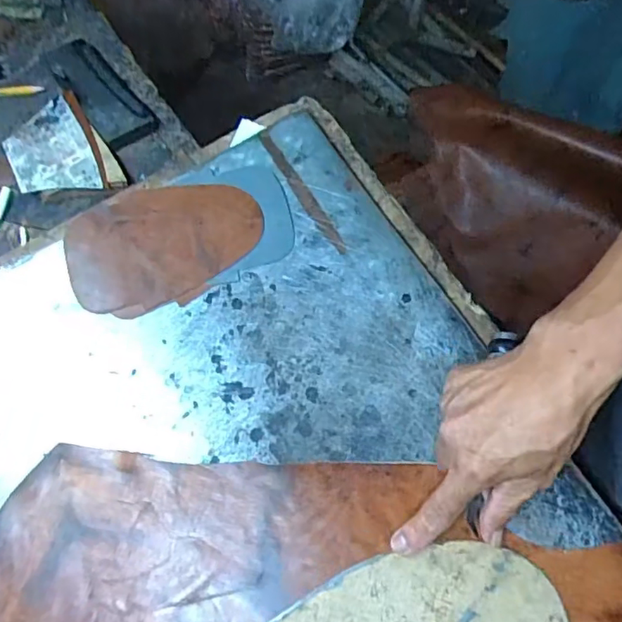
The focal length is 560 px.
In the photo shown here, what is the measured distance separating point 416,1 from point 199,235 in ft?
4.989

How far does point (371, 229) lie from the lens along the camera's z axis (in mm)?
474

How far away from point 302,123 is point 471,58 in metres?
1.406

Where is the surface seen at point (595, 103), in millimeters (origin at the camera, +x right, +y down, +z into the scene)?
(679, -494, 1334)

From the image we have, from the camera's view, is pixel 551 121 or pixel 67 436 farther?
pixel 551 121

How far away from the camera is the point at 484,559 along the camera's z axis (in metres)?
0.382

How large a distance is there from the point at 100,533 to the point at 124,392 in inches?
4.00

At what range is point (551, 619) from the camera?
14.49 inches

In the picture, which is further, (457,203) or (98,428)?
(457,203)

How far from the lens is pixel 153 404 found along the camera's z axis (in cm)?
43.0

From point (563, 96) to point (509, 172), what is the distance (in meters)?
0.208

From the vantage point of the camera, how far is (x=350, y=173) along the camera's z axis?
1.616ft

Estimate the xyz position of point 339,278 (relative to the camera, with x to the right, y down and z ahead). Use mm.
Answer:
(24, -27, 461)

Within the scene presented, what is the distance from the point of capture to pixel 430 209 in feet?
4.976

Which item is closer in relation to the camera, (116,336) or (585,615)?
(585,615)

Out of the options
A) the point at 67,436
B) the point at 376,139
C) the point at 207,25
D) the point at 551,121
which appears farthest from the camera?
the point at 207,25

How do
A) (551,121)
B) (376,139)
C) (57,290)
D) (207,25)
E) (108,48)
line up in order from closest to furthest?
(57,290) < (108,48) < (551,121) < (376,139) < (207,25)

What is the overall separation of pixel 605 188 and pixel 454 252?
1.239 ft

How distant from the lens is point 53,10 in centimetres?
65.0

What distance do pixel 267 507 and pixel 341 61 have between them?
4.988 feet

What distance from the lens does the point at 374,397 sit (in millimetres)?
428

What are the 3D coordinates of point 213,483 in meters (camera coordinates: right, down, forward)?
(-0.071, 0.126, 0.407)

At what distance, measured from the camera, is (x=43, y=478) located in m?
0.406
